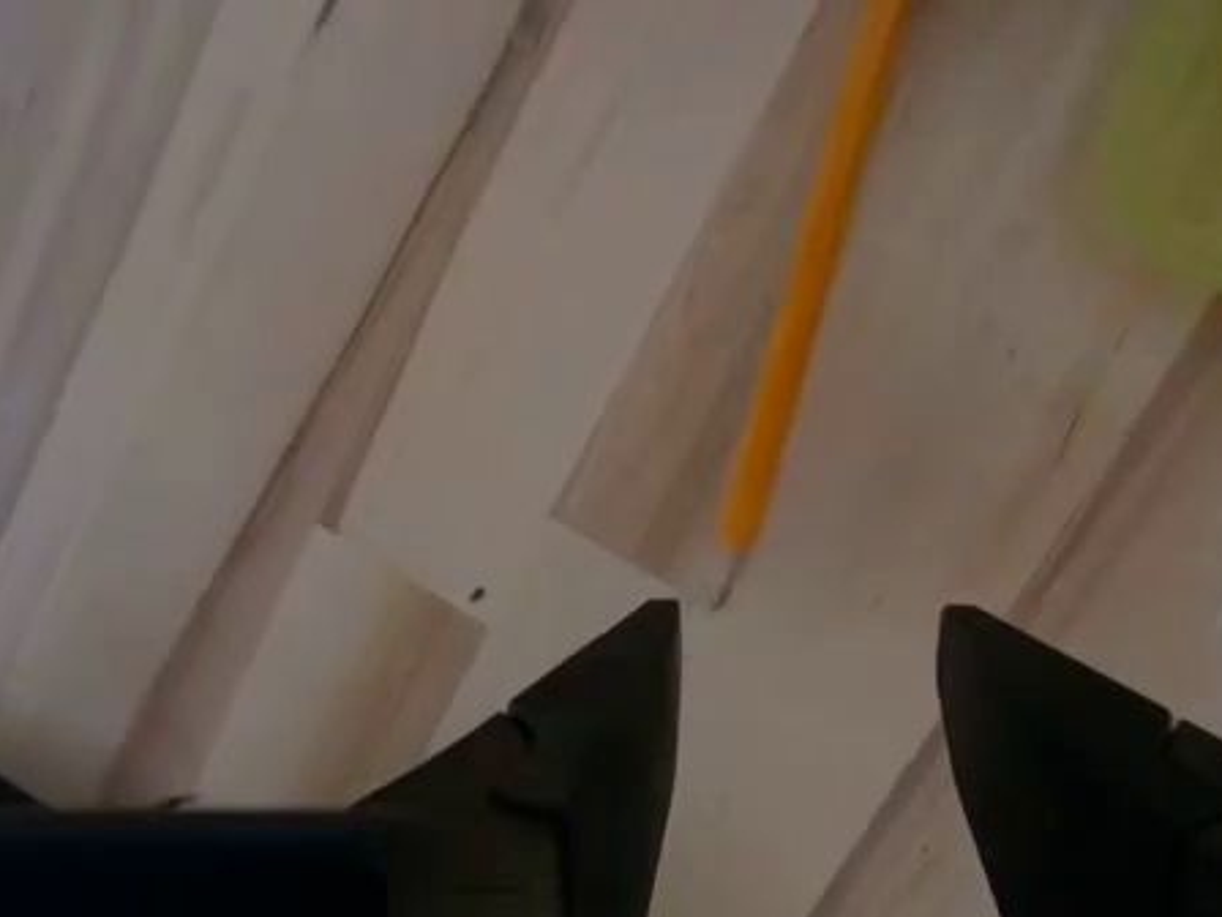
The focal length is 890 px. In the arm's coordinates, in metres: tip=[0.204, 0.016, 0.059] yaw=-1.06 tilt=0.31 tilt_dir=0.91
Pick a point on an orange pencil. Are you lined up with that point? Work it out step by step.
Orange pencil: at (746, 519)
Spot straight below the gripper: (836, 570)
Error right in the picture: about -0.018 m
Error up in the picture: about 0.010 m
Picture right, in the arm's axes = (cos(yaw), sin(yaw)) = (cos(-1.06), sin(-1.06)) = (0.489, -0.872)
Picture up, in the arm's axes = (-sin(yaw), cos(yaw)) = (0.872, 0.489)
Move = error right * picture right + error up * picture up = -0.018 * (0.489, -0.872) + 0.010 * (0.872, 0.489) = (0.000, 0.021) m
New position = tip + move = (0.204, 0.016) + (0.000, 0.021) = (0.204, 0.037) m
Length of the move = sqrt(0.000^2 + 0.021^2) = 0.021 m
Lined up (within 0.02 m)? 0.021 >= 0.02, so no
